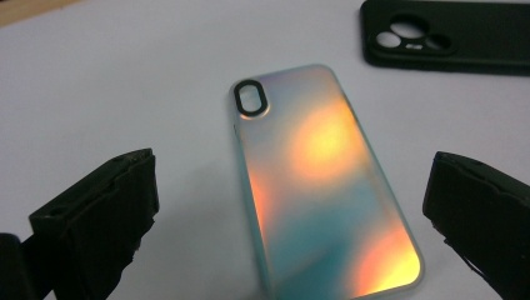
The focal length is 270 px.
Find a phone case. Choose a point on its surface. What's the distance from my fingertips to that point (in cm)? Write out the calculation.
Where the fingertips would meet: at (288, 168), depth: about 11.4 cm
Phone case: at (338, 253), depth: about 13.5 cm
Forward = object depth - fingertip depth = 13.5 - 11.4 = 2.1 cm
Right of the fingertips: about 2.7 cm
Down from the fingertips: about 4.4 cm
Straight-line distance = sqrt(forward^2 + right^2 + down^2) = sqrt(2.1^2 + 2.7^2 + 4.4^2) = 5.6 cm
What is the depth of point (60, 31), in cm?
24.1
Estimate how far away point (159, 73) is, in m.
0.210
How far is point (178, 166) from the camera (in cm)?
16.8
